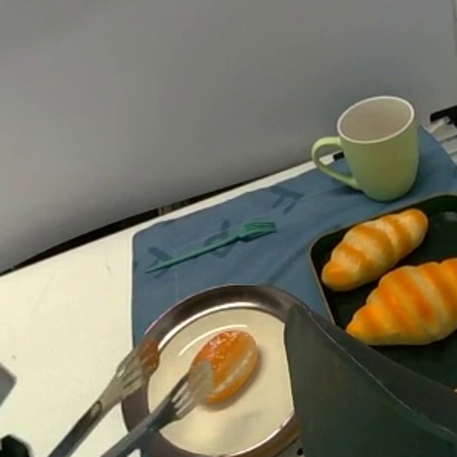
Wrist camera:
how wide would u say the light green mug is
Answer:
approximately 11.2 centimeters
need distance the round dark-rimmed plate at column 230, row 437 to the light green mug at column 378, row 128
Answer:
approximately 39.0 centimeters
Which is closest to the camera between the thin green utensil at column 252, row 230 and the round dark-rimmed plate?
Answer:
the round dark-rimmed plate
